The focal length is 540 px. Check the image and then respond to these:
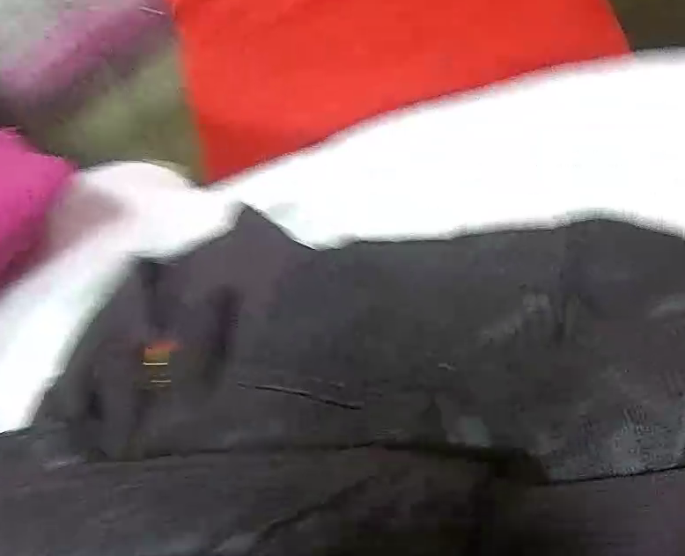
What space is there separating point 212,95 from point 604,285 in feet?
1.45

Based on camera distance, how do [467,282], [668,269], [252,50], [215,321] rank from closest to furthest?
[668,269], [467,282], [215,321], [252,50]

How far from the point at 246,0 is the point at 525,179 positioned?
0.39 metres

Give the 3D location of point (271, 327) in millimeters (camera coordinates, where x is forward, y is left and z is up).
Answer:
(265, 35, -24)

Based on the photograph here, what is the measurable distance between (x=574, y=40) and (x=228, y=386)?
1.332ft

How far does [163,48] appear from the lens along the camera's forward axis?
0.70 m

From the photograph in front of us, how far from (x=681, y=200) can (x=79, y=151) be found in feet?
2.68

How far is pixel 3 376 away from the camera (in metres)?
0.34

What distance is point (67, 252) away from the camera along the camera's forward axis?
361mm

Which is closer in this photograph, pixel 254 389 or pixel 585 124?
pixel 254 389

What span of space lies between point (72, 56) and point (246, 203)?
55.1 centimetres

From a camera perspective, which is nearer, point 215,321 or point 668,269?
point 668,269

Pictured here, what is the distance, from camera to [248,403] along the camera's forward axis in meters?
0.24

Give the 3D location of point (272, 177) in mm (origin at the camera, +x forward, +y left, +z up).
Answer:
(388, 49, 74)

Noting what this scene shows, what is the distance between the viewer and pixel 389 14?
1.484 ft

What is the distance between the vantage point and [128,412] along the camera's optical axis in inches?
10.86

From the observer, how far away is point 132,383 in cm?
29.1

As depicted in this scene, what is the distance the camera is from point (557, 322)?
19.4cm

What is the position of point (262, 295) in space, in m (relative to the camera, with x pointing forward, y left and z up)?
(0.285, 0.042, -0.009)

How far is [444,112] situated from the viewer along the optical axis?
1.208 feet

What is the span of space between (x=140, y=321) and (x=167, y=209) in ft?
0.31

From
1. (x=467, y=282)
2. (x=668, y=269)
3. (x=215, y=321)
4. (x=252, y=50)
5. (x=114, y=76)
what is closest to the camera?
(x=668, y=269)

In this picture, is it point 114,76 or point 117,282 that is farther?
point 114,76
